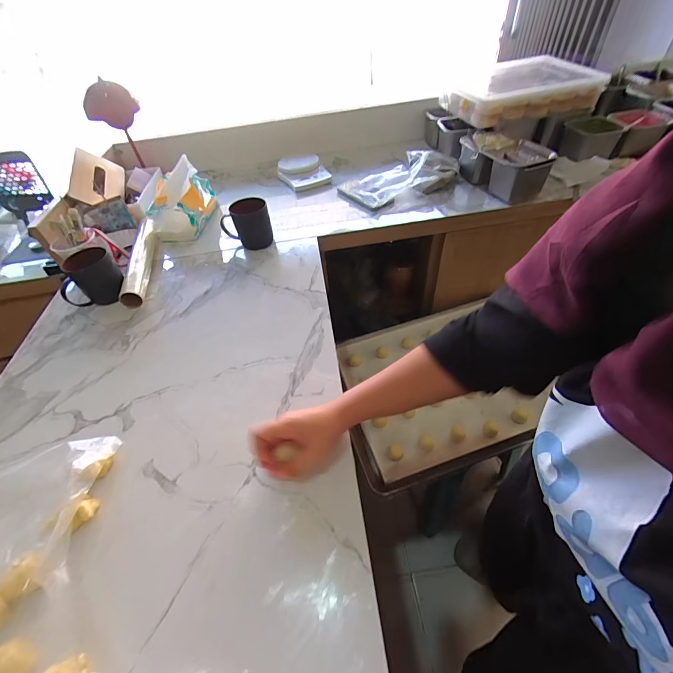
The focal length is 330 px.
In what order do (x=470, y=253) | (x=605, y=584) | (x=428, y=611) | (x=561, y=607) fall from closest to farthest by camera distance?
(x=605, y=584), (x=561, y=607), (x=470, y=253), (x=428, y=611)

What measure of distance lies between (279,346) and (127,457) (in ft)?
0.885

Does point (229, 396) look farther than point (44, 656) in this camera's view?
Yes

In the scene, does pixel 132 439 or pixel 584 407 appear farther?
pixel 132 439

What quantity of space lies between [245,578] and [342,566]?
4.16 inches

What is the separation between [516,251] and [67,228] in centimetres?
104.5

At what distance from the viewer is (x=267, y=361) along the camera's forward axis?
552 mm

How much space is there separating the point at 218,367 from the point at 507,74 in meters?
1.003

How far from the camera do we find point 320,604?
33.4 centimetres

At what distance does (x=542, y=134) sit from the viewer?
0.806 metres

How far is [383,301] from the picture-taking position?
106.4 centimetres

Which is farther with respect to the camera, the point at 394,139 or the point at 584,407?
the point at 394,139

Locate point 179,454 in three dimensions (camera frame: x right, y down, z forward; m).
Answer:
(-0.218, 0.165, 0.456)

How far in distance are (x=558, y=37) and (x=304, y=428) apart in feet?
5.645

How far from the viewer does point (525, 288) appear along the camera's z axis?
268 millimetres

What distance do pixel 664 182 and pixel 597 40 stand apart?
1696 mm

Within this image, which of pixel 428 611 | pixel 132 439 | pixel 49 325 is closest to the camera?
pixel 132 439

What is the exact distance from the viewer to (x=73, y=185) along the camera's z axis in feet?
2.880

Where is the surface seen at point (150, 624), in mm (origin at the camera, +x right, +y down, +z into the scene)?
(-191, 296, 337)

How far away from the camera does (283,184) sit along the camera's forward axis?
966 millimetres

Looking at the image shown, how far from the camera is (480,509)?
1.031 metres

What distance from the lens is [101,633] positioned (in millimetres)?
335

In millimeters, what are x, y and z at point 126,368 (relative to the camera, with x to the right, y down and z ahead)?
(-362, 55, 565)
